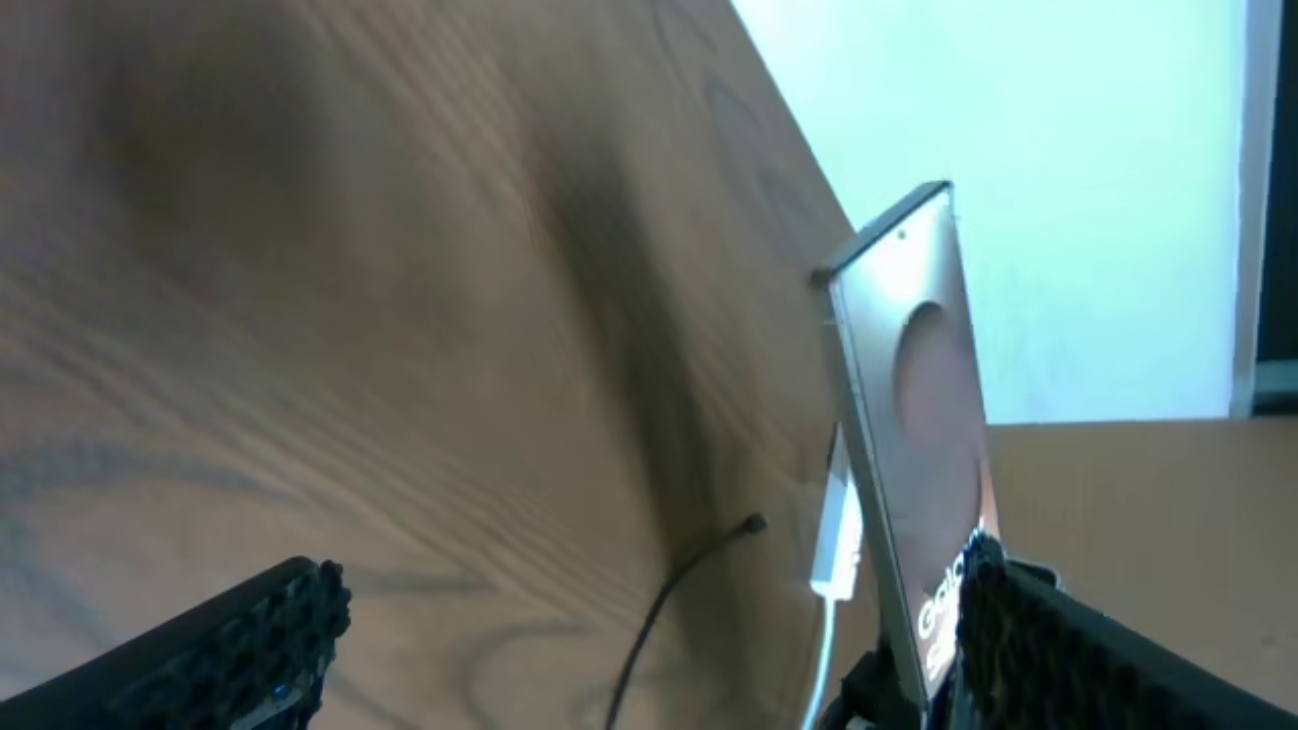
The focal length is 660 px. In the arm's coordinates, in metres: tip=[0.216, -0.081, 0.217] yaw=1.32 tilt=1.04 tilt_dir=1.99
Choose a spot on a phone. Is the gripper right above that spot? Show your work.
Phone: pixel (917, 376)
Where the gripper would land: (132, 498)
Gap right in the image ≈ 0.134 m
Gap up in the image ≈ 0.044 m
Image right, in the arm's axes = (cos(yaw), sin(yaw)) = (cos(1.32), sin(1.32)) = (0.248, 0.969)
Image up, in the arm's axes = (-sin(yaw), cos(yaw)) = (-0.969, 0.248)
Move = gap right × image right + gap up × image up = 0.134 × (0.248, 0.969) + 0.044 × (-0.969, 0.248) = (-0.009, 0.141) m
New position = tip + move = (0.216, -0.081) + (-0.009, 0.141) = (0.207, 0.060) m
Distance to move = √((-0.009)² + 0.141²) = 0.141 m
Lined up (within 0.02 m)? 0.141 ≥ 0.02, so no
